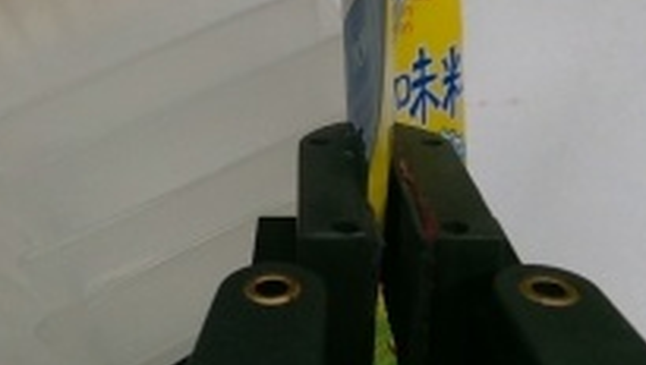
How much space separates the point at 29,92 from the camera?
22.7 centimetres

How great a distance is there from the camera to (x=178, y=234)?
0.229m

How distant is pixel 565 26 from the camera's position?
0.312 meters

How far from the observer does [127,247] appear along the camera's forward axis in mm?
221

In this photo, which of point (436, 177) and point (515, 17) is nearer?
point (436, 177)

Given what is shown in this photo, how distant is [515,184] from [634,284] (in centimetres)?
5.7

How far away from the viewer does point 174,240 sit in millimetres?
229

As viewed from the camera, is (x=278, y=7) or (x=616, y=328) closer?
(x=616, y=328)

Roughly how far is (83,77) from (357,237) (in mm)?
175

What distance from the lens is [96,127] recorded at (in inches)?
8.72

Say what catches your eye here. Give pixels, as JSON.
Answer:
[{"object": "pouch", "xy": [414, 1]}]

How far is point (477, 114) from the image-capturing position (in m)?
0.291

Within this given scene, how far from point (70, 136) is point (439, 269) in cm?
17.2

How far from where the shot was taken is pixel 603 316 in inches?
2.72

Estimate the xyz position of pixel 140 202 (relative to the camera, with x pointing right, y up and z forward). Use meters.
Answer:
(-0.059, -0.006, 0.222)

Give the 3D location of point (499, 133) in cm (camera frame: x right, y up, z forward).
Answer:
(7.3, 2.1, 28.7)

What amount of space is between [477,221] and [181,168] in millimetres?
157
